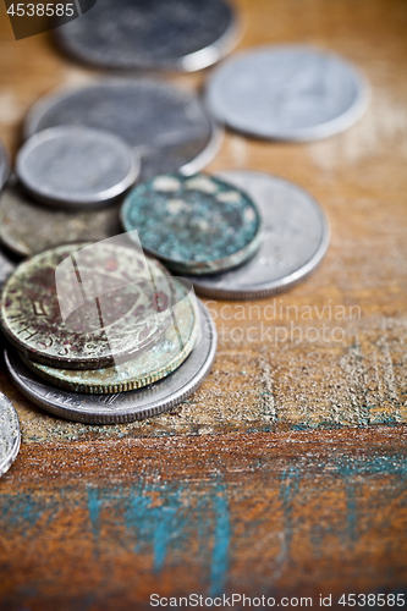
I'd like the distance from the camera to the tarnished silver coin at [122, 400]. Give it in mm. A rough figure will do. Answer in JSON.
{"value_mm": 126}
Give the depth of the green patina coin at [139, 364] relative to the camera. Give it in mm. A rough figure will do. Answer in JSON.
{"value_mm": 126}
